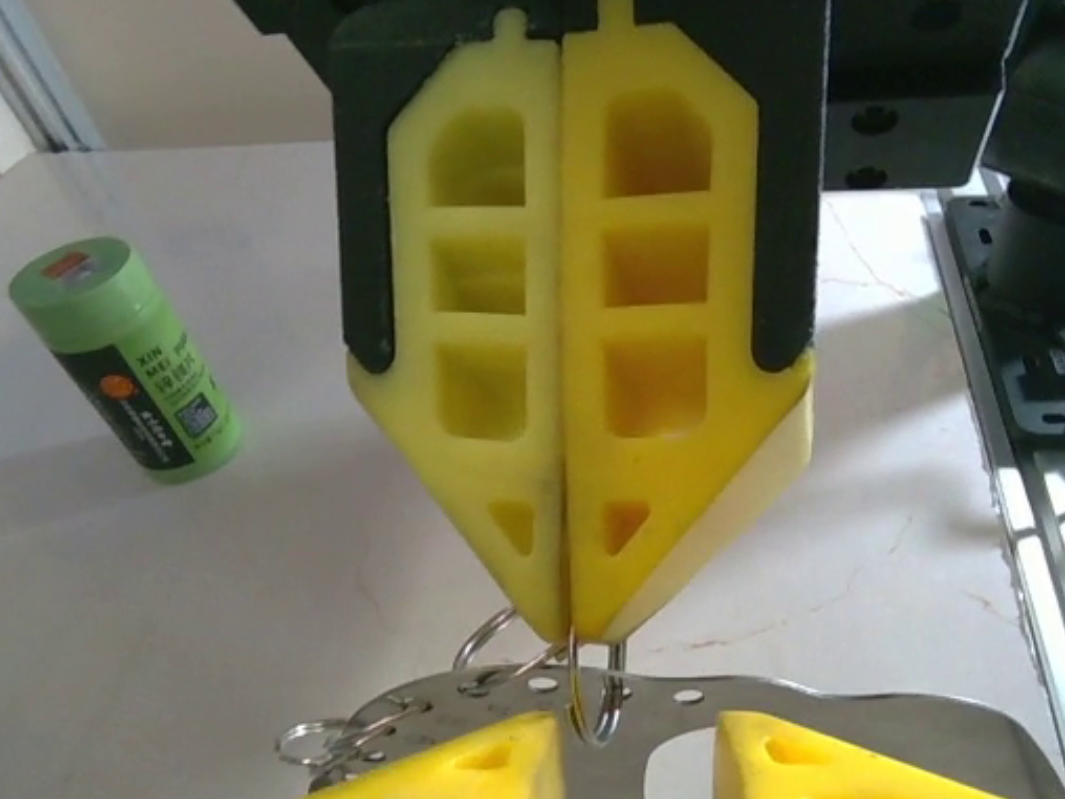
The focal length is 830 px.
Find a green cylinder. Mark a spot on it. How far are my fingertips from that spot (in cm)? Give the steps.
Where the fingertips would meet: at (637, 756), depth ≈ 9.4 cm
Green cylinder: at (124, 357), depth ≈ 34.4 cm
Forward = object depth − fingertip depth = 34.4 − 9.4 = 25.0 cm
Right of the fingertips ≈ -21.1 cm
Down from the fingertips ≈ -7.4 cm
Straight-line distance = √(forward² + right² + down²) = √(25.0² + (-21.1)² + (-7.4)²) = 33.5 cm
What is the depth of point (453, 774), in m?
0.077
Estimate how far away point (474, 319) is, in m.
0.086
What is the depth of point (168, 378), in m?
0.362
